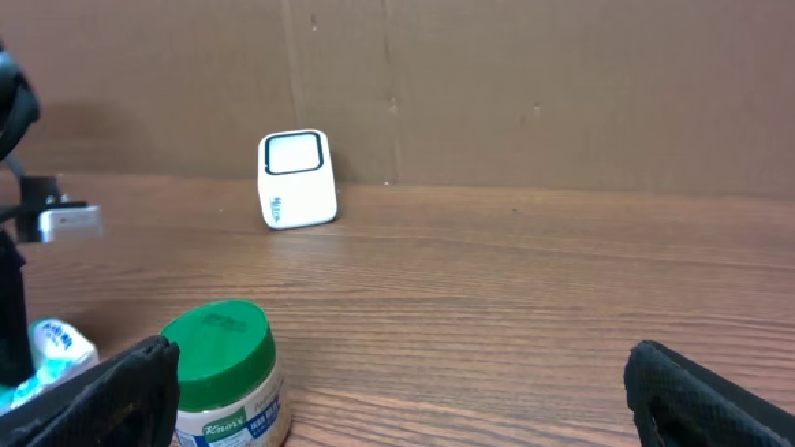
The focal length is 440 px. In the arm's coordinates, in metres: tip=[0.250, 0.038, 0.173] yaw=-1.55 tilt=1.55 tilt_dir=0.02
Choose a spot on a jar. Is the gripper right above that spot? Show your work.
Jar: pixel (232, 412)
Where the gripper would land: below the image
Offset right in the image ≈ -0.106 m
Offset up in the image ≈ 0.095 m
Image right, in the arm's axes = (cos(yaw), sin(yaw)) = (cos(-1.55), sin(-1.55)) = (0.021, -1.000)
Image up, in the arm's axes = (-sin(yaw), cos(yaw)) = (1.000, 0.021)
Move = offset right × image right + offset up × image up = -0.106 × (0.021, -1.000) + 0.095 × (1.000, 0.021) = (0.093, 0.108) m
Goal = tip + move = (0.250, 0.038) + (0.093, 0.108) = (0.343, 0.146) m
Distance to move = √(0.093² + 0.108²) = 0.143 m
Lined up (within 0.02 m)? 0.143 ≥ 0.02, so no
